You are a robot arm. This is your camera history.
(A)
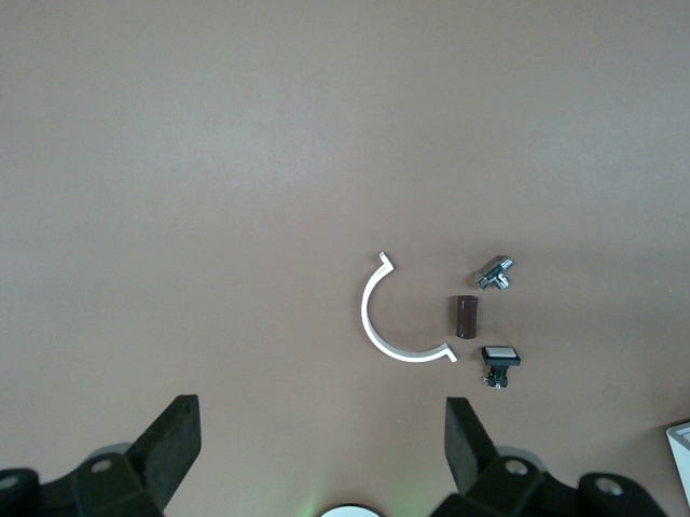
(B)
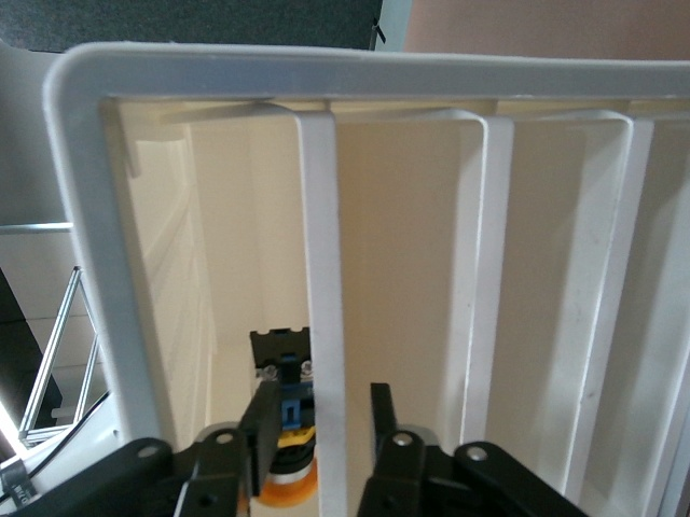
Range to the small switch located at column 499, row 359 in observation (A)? 24.6 inches.
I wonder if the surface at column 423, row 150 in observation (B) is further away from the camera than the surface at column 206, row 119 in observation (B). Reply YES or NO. YES
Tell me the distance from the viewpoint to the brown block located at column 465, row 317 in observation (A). Looks like 24.7 inches.
